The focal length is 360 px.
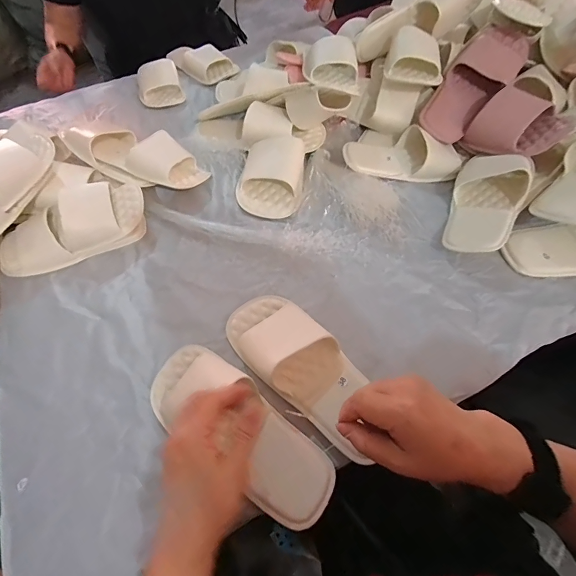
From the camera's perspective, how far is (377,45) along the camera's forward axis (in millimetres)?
658

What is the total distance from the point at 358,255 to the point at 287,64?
47.9 cm

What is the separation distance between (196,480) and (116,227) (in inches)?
15.25

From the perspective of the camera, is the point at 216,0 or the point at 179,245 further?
the point at 216,0

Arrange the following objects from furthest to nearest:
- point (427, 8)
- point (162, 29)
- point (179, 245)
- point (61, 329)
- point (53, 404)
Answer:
point (162, 29), point (427, 8), point (179, 245), point (61, 329), point (53, 404)

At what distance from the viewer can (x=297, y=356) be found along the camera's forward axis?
43.5 cm

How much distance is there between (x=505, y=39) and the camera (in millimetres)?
647

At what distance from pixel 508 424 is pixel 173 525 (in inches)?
10.95

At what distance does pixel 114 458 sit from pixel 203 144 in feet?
1.77

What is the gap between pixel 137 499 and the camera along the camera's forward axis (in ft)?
1.18

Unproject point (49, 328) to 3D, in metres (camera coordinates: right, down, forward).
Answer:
(-0.324, 0.055, 0.467)

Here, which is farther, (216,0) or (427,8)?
(216,0)

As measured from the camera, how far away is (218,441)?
28.0cm

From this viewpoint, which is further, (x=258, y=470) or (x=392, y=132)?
(x=392, y=132)

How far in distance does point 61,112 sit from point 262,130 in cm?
52.6

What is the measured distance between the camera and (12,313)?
18.97 inches

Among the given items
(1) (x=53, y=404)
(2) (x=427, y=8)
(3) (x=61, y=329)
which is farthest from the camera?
(2) (x=427, y=8)

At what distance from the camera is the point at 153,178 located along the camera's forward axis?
574mm

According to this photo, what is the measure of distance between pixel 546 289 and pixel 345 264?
0.27m

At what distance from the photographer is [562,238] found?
0.53m

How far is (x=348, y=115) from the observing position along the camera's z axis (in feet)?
2.26

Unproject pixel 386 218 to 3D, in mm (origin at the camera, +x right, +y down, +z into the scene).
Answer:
(148, -106, 552)

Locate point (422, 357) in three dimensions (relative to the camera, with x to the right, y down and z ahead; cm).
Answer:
(16.0, 8.4, 44.5)
